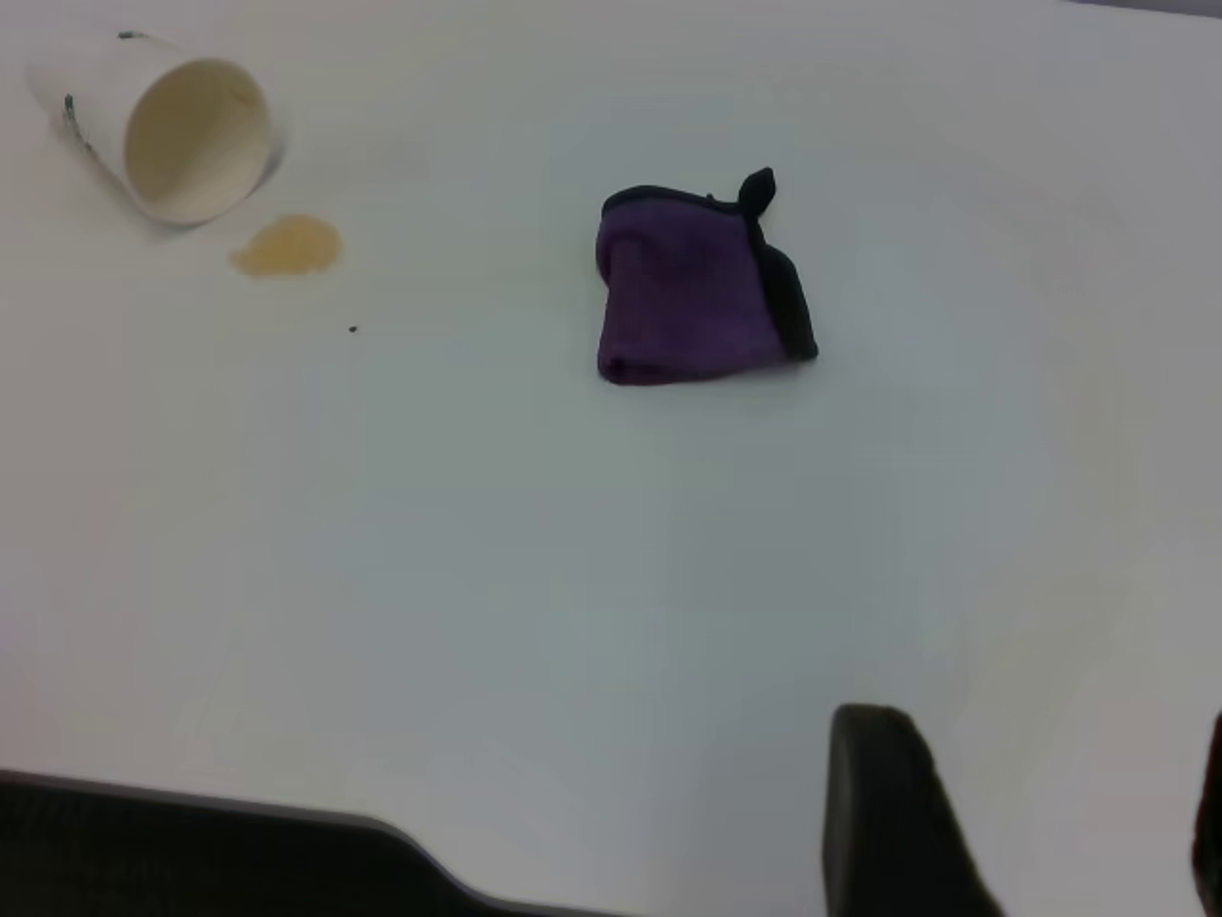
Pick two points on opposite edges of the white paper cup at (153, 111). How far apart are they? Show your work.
Real size: about 8.0 cm
Edges: (99, 163), (210, 58)
Size in pixels = sqrt((210 - 99)^2 + (163 - 58)^2) = 153 px
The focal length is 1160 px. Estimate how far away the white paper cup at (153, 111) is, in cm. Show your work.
Distance from the camera = focal length * real size / size in pixels = 1160 * 8.0 / 153 = 60.7 cm
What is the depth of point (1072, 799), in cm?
47.9
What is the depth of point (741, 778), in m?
0.481
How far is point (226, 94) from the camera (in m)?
0.625
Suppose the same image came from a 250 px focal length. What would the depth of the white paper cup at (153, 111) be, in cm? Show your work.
Distance from the camera = focal length * real size / size in pixels = 250 * 8.0 / 153 = 13.1 cm
